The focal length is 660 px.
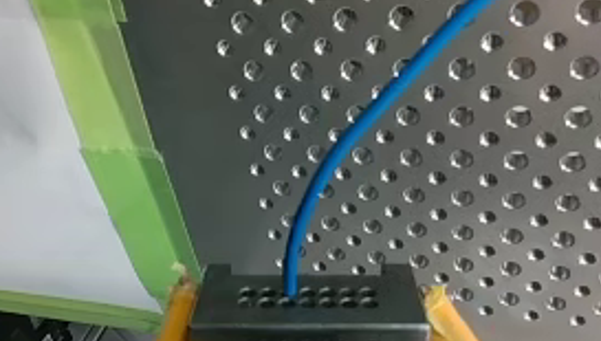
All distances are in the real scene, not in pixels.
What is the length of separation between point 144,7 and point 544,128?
160 mm

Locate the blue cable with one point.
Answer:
(344,144)

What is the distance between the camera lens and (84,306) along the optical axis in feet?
1.410

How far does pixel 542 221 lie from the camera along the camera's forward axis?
0.277 m

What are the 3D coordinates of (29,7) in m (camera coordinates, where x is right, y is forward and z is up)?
(-0.113, 0.282, 0.068)

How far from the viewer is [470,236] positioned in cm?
29.1

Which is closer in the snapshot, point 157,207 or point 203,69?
point 203,69

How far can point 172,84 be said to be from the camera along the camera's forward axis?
0.930ft

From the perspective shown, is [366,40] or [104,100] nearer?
[366,40]

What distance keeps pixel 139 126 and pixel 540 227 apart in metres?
0.181

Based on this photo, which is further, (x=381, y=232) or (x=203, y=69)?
(x=381, y=232)

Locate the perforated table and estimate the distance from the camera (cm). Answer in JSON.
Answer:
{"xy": [597, 210], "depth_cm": 26.3}

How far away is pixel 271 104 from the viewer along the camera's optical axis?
27.5 centimetres

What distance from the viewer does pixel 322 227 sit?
0.312 m

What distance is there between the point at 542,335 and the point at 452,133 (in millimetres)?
124

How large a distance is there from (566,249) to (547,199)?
2.9 centimetres

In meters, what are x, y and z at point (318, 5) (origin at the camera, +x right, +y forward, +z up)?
(0.006, 0.242, 0.059)

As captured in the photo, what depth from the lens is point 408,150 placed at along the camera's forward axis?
27.4cm

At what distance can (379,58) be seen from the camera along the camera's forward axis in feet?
0.815
